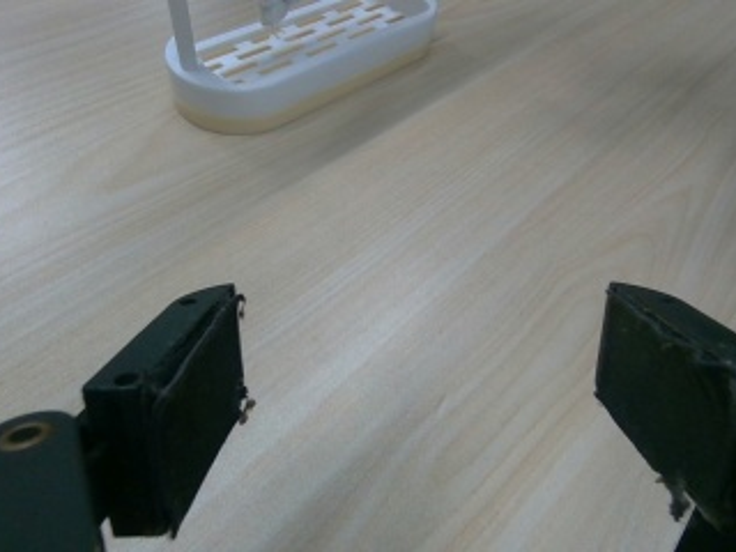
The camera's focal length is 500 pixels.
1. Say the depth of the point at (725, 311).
Maybe 8.2in.
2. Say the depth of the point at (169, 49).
Maybe 9.3in.
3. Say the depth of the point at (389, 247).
Maybe 8.2in.
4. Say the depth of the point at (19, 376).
Maybe 6.3in.
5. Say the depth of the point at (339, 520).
Maybe 5.6in.
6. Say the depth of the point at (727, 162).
Maybe 10.8in.
